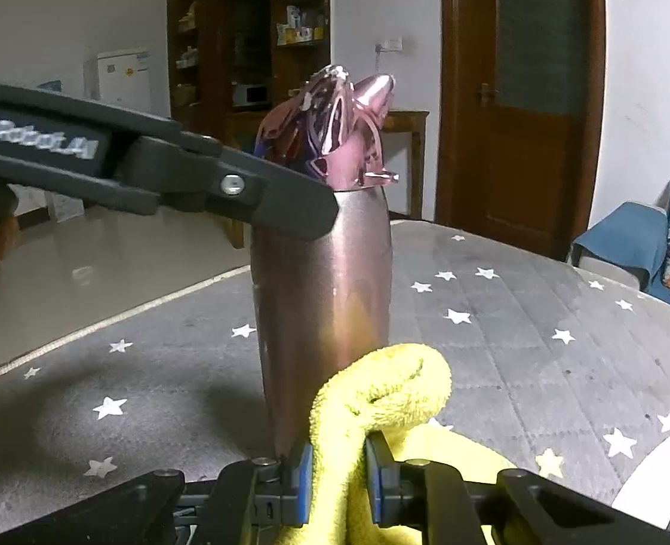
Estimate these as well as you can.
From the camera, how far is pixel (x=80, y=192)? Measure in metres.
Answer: 0.082 metres
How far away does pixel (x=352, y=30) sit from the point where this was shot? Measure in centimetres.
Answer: 258.9 centimetres
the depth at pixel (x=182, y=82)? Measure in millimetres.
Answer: 4175 millimetres
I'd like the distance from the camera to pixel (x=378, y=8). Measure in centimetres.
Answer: 240.2 centimetres
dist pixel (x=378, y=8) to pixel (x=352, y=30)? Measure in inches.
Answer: 10.0 inches
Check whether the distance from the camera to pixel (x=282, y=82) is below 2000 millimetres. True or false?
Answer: False
